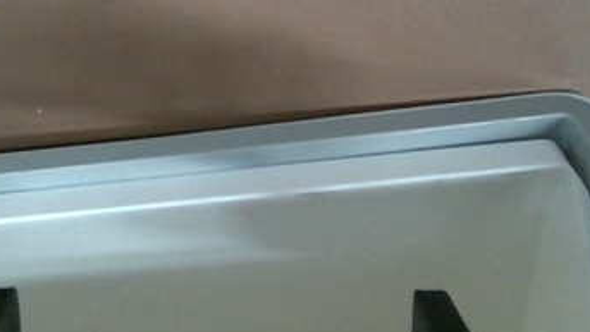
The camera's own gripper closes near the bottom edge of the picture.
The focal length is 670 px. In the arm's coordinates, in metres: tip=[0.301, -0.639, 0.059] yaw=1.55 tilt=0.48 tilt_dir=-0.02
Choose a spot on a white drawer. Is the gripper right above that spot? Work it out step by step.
White drawer: pixel (186, 258)
Where the gripper would land: (216, 328)
Offset right in the picture ≈ -0.013 m
Offset up in the picture ≈ -0.022 m, after correcting for the viewing angle (in raw pixels, the point is above the landing spot)
Picture right, in the arm's axes = (cos(yaw), sin(yaw)) = (cos(1.55), sin(1.55)) = (0.021, 1.000)
Picture up, in the arm's axes = (-sin(yaw), cos(yaw)) = (-1.000, 0.021)
Move = offset right * picture right + offset up * picture up = -0.013 * (0.021, 1.000) + (-0.022) * (-1.000, 0.021) = (0.022, -0.013) m
Target = tip + move = (0.301, -0.639) + (0.022, -0.013) = (0.323, -0.652) m
Distance to move = sqrt(0.022^2 + (-0.013)^2) = 0.026 m
Lined up (within 0.02 m)? 0.026 >= 0.02, so no
